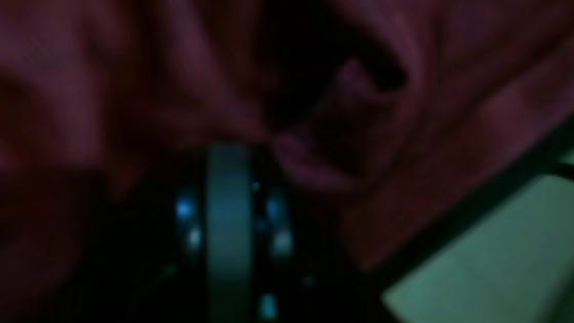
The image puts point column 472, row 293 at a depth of 132 cm.
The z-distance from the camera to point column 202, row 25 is 12 cm.
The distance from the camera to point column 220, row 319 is 9 cm.
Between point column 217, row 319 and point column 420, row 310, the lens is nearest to point column 217, row 319.
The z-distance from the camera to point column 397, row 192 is 17 cm.
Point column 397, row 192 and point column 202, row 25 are 8 cm apart.
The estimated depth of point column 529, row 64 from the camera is 17 cm.
